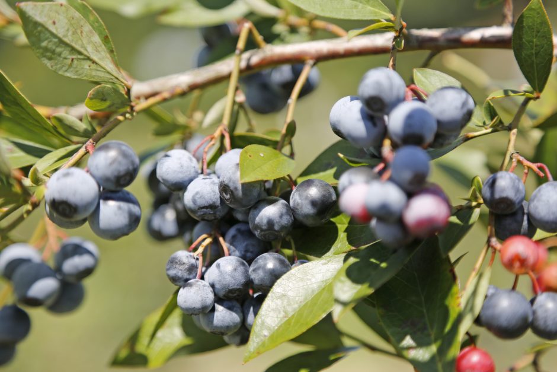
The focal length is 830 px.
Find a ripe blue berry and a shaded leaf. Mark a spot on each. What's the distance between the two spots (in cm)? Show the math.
Ripe blue berry: at (71, 193), depth ≈ 22.7 cm
Shaded leaf: at (293, 304), depth ≈ 23.2 cm
Difference across the image ≈ 6.8 cm
Depth difference = 23.2 - 22.7 = 0.5 cm
Straight-line distance = √(difference across the image² + depth difference²) = √(6.8² + 0.5²) = 6.8 cm
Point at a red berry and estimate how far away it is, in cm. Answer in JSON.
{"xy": [426, 215], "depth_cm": 19.4}
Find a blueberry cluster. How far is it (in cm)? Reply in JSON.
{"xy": [409, 161], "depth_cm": 19.3}
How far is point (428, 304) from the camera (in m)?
0.230
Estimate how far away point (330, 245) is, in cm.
24.5
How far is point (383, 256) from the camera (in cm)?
22.2
